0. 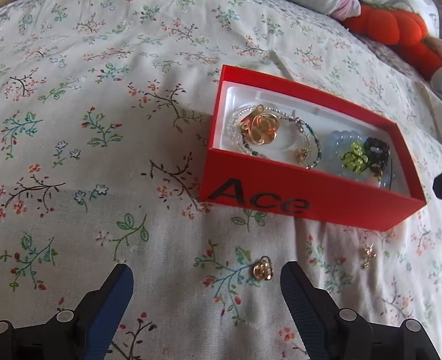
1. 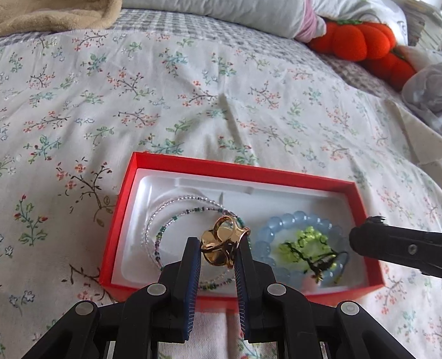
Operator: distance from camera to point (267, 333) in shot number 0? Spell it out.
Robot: five inches
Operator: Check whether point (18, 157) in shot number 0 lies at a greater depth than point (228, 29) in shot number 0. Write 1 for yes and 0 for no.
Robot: 0
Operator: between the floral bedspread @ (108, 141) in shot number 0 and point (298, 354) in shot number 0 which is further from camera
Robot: the floral bedspread @ (108, 141) in shot number 0
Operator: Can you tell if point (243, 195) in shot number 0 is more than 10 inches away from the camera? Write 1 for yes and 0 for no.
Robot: 0
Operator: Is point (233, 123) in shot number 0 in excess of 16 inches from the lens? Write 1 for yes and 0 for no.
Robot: 0
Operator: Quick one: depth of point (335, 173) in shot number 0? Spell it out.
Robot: six inches
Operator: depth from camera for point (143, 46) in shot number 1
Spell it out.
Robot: thirteen inches
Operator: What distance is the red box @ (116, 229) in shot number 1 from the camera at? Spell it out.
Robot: five inches
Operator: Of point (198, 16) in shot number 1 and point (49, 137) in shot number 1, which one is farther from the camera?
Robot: point (198, 16) in shot number 1
